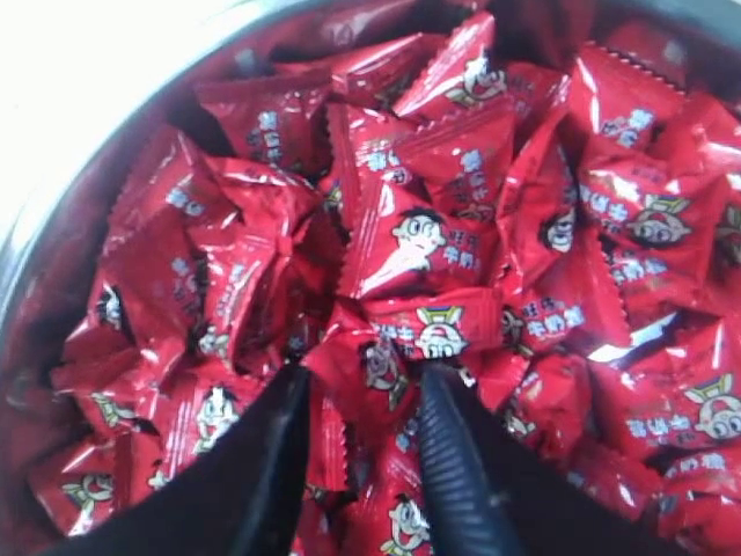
Query: With a tolerance of 3 cm, is the gripper pointed at the red candy located at (269,116)? Yes or no?
Result: no
Query: How far away along the pointing direction is the red candy located at (269,116) from the gripper fingertips (cm)? Leave out the unit.
Result: 4.4
